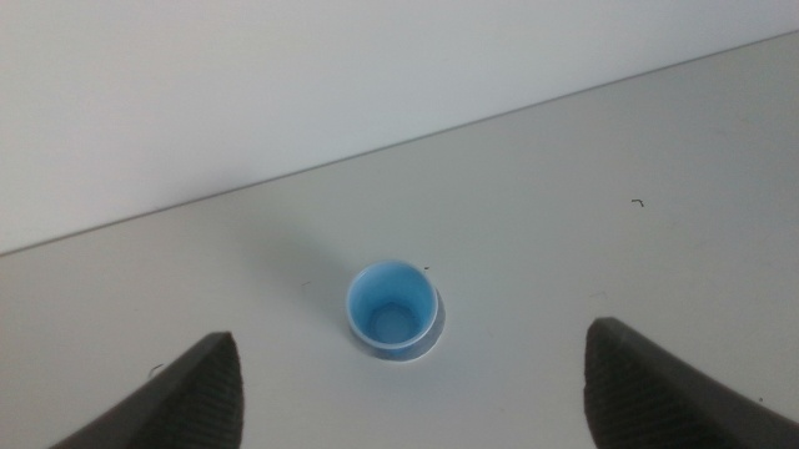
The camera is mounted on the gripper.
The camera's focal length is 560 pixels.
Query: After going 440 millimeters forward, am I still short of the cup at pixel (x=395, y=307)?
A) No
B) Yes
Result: A
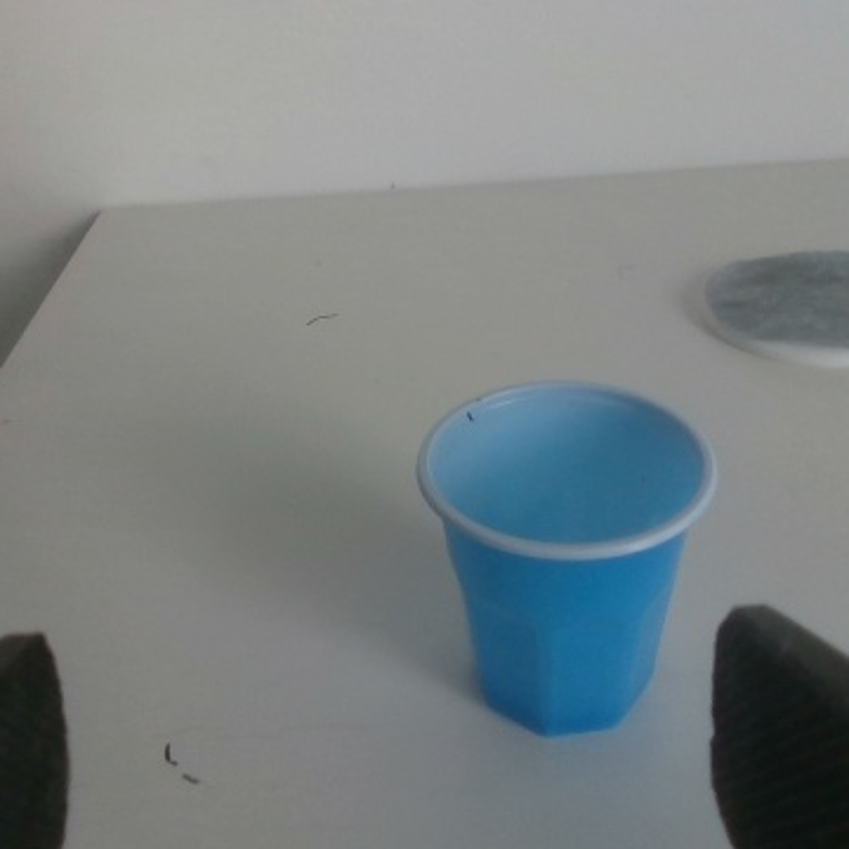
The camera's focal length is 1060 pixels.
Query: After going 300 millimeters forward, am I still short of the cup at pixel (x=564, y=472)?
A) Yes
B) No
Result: B
